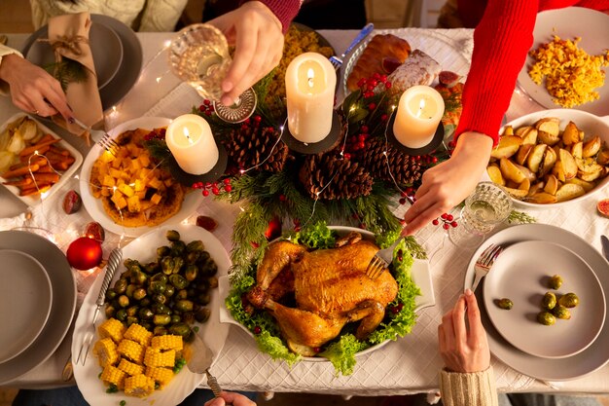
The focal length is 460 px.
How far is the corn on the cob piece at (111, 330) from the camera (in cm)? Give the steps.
Edges: (98, 327), (123, 335)
True span ≈ 6.5 cm
Span in the image = √((123 − 98)² + (335 − 327)²) = 26 px
Distance from the camera = focal length × true span / span in the image = 460 × 6.5 / 26 = 115.0 cm
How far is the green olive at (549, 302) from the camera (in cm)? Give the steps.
Edges: (549, 291), (549, 310)
True span ≈ 4.8 cm
Span in the image = 310 − 291 = 19 px
Distance from the camera = focal length × true span / span in the image = 460 × 4.8 / 19 = 116.2 cm
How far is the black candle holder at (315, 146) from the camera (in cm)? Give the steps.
Edges: (283, 141), (342, 125)
True span ≈ 13.5 cm
Span in the image = √((342 − 283)² + (141 − 125)²) = 61 px
Distance from the camera = focal length × true span / span in the image = 460 × 13.5 / 61 = 101.8 cm
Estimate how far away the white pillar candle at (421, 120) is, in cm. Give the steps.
Edges: (418, 85), (418, 148)
True span ≈ 13.6 cm
Span in the image = 148 − 85 = 63 px
Distance from the camera = focal length × true span / span in the image = 460 × 13.6 / 63 = 99.3 cm
